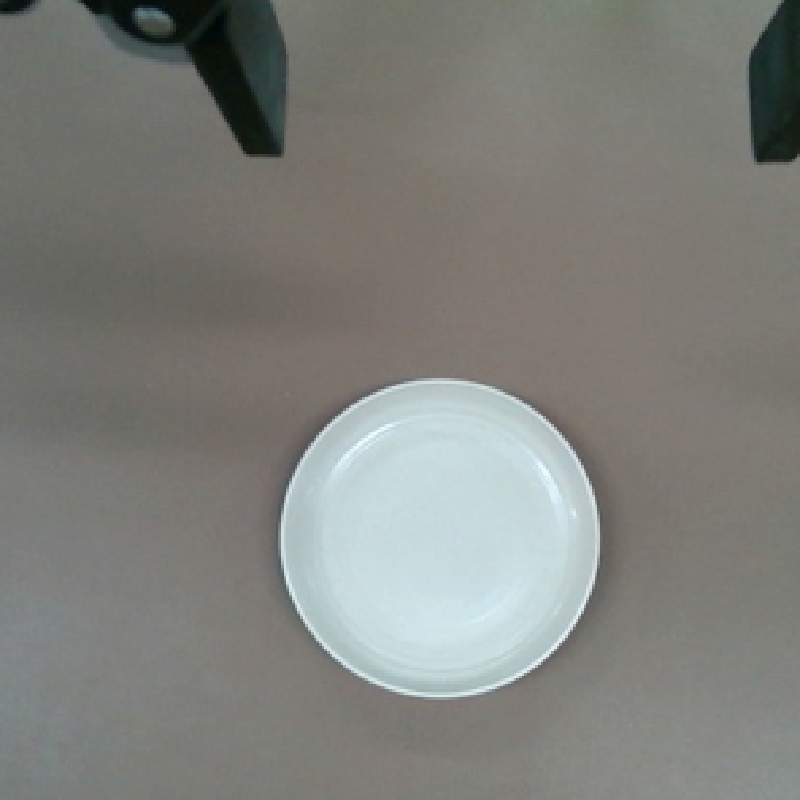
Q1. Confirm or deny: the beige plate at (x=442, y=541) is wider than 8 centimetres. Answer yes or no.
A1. yes

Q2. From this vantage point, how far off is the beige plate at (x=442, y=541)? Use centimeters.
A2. 51.2 centimetres

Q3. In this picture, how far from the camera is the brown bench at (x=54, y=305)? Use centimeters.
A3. 54.7 centimetres

